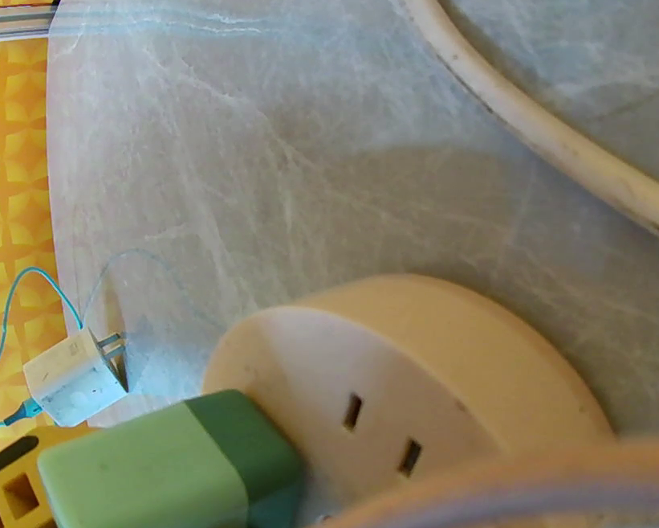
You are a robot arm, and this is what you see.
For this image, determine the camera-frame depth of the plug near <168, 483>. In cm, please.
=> 8 cm
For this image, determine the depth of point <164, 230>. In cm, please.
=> 24 cm
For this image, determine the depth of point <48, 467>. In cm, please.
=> 8 cm
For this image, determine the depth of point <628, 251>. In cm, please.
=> 8 cm
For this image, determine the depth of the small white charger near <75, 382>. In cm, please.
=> 31 cm
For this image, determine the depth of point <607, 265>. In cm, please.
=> 8 cm
